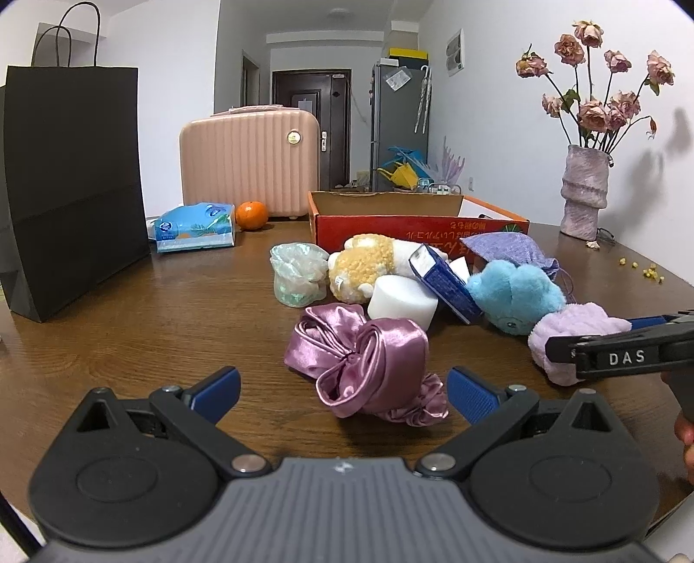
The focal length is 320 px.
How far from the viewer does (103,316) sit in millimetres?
294

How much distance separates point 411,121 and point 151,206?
2.685 meters

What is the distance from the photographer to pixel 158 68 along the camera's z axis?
2107 mm

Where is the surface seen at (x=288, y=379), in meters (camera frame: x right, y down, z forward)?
(-0.041, 0.065, 0.227)

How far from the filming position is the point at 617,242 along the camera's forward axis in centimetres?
68.8

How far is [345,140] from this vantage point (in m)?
4.532

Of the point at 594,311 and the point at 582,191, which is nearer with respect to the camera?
the point at 594,311

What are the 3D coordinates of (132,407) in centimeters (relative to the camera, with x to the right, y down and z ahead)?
(-6.7, 3.7, 8.1)

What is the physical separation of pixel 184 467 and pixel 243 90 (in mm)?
4043

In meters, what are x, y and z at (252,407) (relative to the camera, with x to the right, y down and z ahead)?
(-0.062, 0.078, 0.200)

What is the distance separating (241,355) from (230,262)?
0.230 metres

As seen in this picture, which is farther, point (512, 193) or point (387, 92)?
point (387, 92)

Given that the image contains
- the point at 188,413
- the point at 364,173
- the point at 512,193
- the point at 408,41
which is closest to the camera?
the point at 188,413

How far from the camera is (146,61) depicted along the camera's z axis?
6.741 feet

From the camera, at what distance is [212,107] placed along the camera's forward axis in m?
2.347

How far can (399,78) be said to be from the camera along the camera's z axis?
264.7cm

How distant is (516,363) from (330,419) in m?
0.162

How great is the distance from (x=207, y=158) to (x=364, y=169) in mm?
4453

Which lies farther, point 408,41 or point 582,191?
point 408,41

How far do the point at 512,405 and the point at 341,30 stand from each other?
5014mm

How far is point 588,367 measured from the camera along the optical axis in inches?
5.86

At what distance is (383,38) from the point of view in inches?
138.54

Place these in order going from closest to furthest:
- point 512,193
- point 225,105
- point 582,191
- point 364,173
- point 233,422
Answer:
point 233,422
point 582,191
point 512,193
point 225,105
point 364,173
